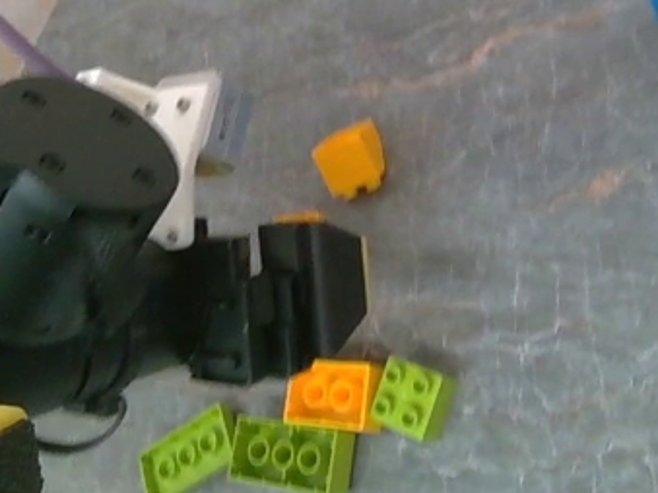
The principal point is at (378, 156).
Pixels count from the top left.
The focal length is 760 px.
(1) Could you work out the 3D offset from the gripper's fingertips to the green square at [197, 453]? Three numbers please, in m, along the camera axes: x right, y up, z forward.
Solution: -0.103, -0.132, 0.333
